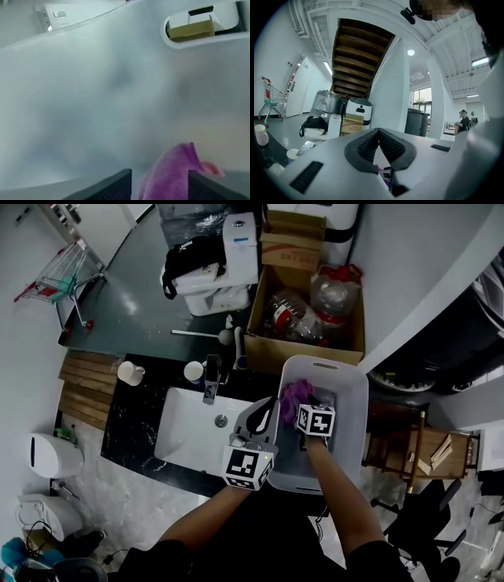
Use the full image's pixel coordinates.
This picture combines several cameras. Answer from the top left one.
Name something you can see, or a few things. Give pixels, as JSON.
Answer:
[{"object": "basket", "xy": [101, 95]}]

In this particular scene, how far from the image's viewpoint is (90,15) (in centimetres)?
284.4

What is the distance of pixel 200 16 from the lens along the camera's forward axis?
69.0 centimetres

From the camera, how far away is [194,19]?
72.4 cm

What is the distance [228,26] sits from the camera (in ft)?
2.05

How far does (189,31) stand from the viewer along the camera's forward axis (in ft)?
2.34

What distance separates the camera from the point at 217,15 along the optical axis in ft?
2.06

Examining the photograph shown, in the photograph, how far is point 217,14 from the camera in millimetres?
626

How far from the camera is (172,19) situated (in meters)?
0.83
